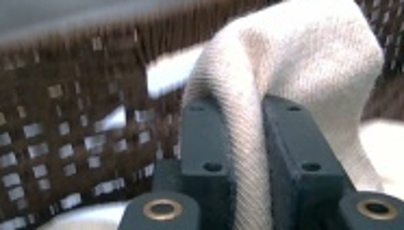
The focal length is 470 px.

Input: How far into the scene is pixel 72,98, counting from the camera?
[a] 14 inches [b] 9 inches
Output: b
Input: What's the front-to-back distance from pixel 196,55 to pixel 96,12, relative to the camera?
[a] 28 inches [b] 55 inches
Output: b
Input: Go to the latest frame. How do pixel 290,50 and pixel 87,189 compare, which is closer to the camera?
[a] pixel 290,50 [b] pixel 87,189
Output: a
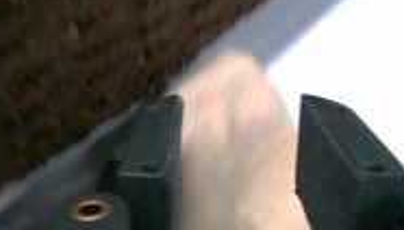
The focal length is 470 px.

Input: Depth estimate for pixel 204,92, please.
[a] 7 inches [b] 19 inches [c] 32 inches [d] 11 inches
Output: a
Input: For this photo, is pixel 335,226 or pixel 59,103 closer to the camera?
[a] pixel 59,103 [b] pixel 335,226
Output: b
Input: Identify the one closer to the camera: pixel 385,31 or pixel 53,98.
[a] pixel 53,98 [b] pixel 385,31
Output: a
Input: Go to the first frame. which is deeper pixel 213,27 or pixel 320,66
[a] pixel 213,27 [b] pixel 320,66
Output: a
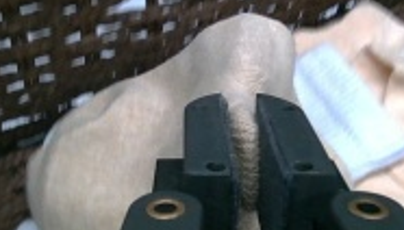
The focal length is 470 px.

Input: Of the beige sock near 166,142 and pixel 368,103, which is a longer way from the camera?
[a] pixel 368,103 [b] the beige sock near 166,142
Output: a
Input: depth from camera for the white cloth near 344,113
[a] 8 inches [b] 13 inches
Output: a
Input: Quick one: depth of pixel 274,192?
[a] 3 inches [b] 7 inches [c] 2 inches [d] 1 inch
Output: a
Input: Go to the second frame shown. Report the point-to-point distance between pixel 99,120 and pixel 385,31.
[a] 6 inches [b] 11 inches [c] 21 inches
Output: a
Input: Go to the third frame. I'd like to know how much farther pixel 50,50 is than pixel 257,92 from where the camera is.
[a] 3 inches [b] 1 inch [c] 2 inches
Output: c
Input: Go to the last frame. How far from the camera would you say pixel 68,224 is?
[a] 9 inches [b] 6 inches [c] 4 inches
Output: b
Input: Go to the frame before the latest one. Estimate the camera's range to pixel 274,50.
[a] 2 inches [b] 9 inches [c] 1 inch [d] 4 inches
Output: b
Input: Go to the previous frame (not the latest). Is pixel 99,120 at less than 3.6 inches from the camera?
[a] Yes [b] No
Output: b
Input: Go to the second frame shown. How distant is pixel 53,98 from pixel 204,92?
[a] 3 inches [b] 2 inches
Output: b
